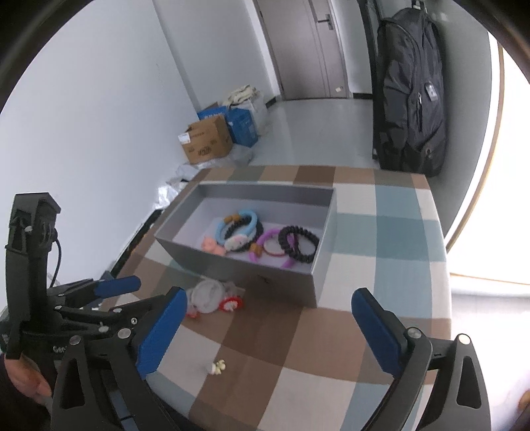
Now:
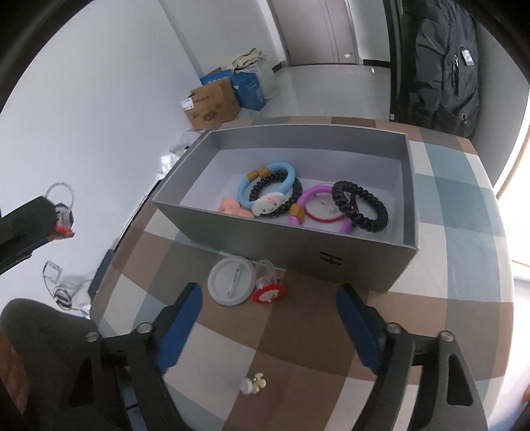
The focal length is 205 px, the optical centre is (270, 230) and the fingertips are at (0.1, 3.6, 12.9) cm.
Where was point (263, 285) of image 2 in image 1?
[227, 299]
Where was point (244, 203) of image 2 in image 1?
[220, 241]
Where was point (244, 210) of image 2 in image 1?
[219, 246]
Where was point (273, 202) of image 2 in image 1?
[239, 241]
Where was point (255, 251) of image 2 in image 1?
[225, 276]
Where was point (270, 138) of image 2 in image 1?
[241, 192]
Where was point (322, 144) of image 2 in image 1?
[276, 197]
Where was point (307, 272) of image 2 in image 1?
[258, 291]
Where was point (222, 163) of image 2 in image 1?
[206, 209]
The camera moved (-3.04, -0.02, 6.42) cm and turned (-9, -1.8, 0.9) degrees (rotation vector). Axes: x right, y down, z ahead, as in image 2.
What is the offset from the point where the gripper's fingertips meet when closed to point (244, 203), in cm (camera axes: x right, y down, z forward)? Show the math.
Match in image 1: (220, 241)
Lens distortion: too large to triangulate
Estimated depth ~ 18.0 cm
Right of the camera = (x - centre x) * depth / focal length = (244 - 270) * 18.0 / 205 = -2.3 cm
Down from the camera = (y - centre y) * depth / focal length = (203 - 230) * 18.0 / 205 = -2.4 cm
From the fingertips = (right, down, depth) - fingertips = (-2.3, -2.4, 18.0) - (0.1, 3.6, 12.9) = (-2.4, -6.0, 5.1) cm
Between the fingers? no
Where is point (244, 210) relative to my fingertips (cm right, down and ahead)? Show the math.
Match in image 1: (219, 246)
Lens distortion: small
Corrected for the turn = (219, 246) rotated by (9, 1.8, -0.9) degrees = (226, 214)
Disparity in x = 226 - 244 = -18 px
Pixels from centre = 226 - 270 = -44 px
Depth = (focal length * move right - pixels from centre * move ahead) / disparity = (205 * (-3.04) - (-44) * 6.42) / (-18) = (-623.2 - (-282.48)) / (-18) = -340.72 / (-18) = 18.9 cm
Right of the camera = (x - centre x) * depth / focal length = (244 - 270) * 18.9 / 205 = -2.4 cm
Down from the camera = (y - centre y) * depth / focal length = (210 - 230) * 18.9 / 205 = -1.8 cm
From the fingertips = (right, down, depth) - fingertips = (-2.4, -1.8, 18.9) - (0.1, 3.6, 12.9) = (-2.5, -5.4, 6.0) cm
Between the fingers? no
